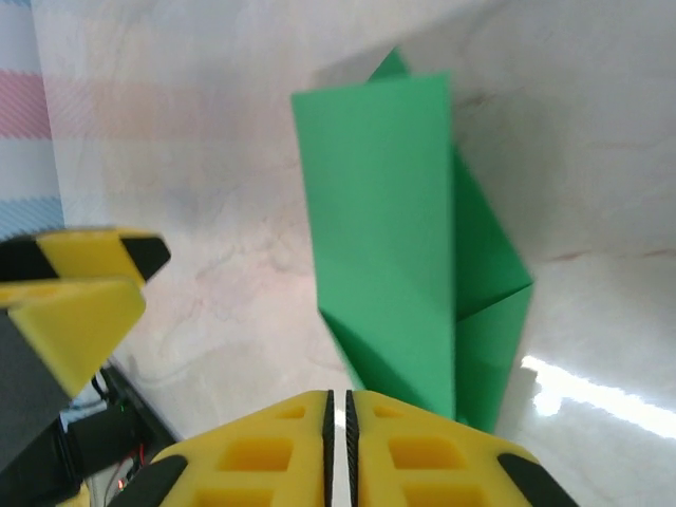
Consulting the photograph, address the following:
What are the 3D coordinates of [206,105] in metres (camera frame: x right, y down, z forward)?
(-0.076, -0.090, 0.248)

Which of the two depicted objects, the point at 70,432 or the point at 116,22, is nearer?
the point at 116,22

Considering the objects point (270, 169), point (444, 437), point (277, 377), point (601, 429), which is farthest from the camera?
point (277, 377)

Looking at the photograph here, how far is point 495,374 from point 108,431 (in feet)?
1.425

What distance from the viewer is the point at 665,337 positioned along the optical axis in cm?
10.4

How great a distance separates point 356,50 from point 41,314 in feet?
0.470

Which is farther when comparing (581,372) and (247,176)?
(247,176)

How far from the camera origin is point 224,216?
10.04 inches

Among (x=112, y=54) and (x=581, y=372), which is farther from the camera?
(x=112, y=54)

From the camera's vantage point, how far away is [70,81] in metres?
0.455

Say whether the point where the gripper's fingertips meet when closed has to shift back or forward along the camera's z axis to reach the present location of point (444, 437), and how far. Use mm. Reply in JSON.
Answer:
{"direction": "back", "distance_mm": 25}

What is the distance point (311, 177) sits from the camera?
0.183 metres

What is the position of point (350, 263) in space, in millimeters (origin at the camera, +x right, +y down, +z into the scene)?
(7, 3, 172)

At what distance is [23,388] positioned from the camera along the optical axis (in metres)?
0.130

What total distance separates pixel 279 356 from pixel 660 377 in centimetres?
17.6

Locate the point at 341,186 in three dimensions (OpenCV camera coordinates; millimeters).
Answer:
(3, -27, 164)

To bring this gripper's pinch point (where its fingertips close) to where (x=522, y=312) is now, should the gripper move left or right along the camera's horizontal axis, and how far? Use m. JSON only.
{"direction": "right", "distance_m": 0.058}

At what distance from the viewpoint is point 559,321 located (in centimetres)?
12.2

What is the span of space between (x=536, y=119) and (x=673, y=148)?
0.109 feet

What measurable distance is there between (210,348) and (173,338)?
0.070m

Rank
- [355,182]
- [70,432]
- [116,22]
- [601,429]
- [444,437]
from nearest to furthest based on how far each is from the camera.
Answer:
[444,437] → [601,429] → [355,182] → [116,22] → [70,432]

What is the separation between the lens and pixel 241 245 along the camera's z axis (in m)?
0.247

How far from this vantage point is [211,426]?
1.071 ft

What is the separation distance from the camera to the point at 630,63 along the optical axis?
0.100m

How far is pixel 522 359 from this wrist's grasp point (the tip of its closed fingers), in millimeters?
71

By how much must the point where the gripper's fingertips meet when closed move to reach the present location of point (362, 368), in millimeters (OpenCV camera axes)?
(11, 13, 85)

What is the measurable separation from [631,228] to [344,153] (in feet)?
0.310
